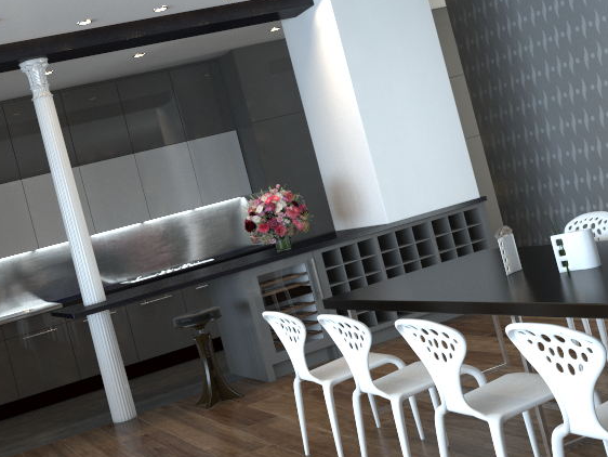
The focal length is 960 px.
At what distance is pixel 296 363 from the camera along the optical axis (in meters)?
5.09

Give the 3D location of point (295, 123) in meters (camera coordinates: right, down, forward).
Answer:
(-0.09, -1.12, 10.23)

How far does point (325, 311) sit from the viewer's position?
25.5 feet

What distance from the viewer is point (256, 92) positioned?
1007 cm

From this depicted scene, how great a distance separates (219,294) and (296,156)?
256 cm

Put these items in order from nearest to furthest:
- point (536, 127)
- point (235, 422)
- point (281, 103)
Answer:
1. point (235, 422)
2. point (536, 127)
3. point (281, 103)

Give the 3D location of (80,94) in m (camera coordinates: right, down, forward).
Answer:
(-2.30, -1.38, 9.71)

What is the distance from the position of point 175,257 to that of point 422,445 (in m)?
5.86

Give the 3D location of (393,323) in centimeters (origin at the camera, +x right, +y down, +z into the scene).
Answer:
(73, 78, 803)

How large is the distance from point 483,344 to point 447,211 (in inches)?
62.8

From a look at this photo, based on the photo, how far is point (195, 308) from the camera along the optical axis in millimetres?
9639

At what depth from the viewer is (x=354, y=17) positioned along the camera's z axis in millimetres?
8017

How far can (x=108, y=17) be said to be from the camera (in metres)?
7.02

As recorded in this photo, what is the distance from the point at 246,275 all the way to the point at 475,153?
451 centimetres

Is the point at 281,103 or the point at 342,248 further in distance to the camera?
the point at 281,103

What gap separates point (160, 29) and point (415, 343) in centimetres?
455

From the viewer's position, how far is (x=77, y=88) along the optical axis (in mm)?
9698

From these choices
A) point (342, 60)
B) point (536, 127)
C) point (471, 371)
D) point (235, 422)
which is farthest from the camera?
point (536, 127)

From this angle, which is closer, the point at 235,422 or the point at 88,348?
the point at 235,422

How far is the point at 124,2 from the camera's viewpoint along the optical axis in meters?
6.69

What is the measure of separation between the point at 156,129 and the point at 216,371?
142 inches

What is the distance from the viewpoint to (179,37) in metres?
8.00

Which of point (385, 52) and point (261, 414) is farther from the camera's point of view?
point (385, 52)
